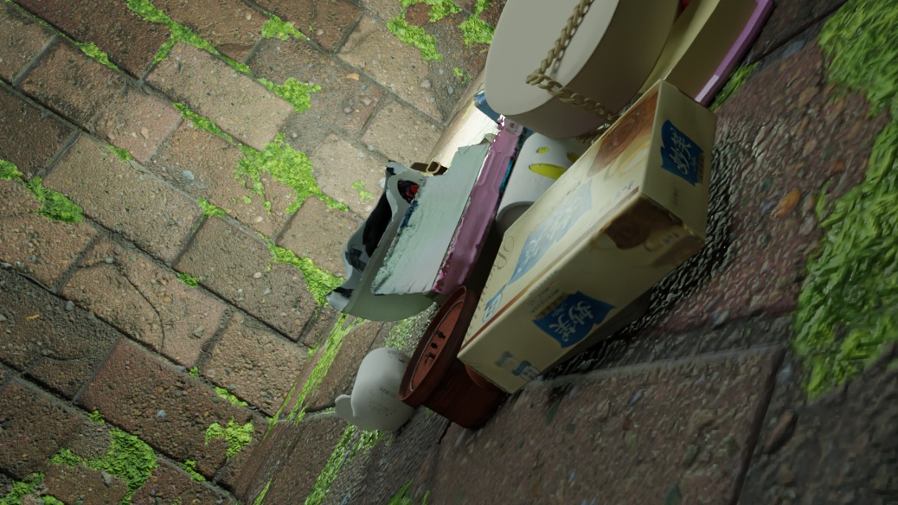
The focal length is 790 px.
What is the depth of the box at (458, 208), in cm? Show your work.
Endpoints: (504, 121), (423, 295)
True span ≈ 20.4 cm
Span in the image = √((504 − 423)² + (295 − 121)²) = 192 px
Depth = focal length × true span / span in the image = 790 × 20.4 / 192 = 83.9 cm
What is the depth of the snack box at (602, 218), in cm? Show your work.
Endpoints: (466, 365), (715, 115)
True span ≈ 25.6 cm
Span in the image = √((715 − 466)² + (365 − 115)²) = 353 px
Depth = focal length × true span / span in the image = 790 × 25.6 / 353 = 57.3 cm
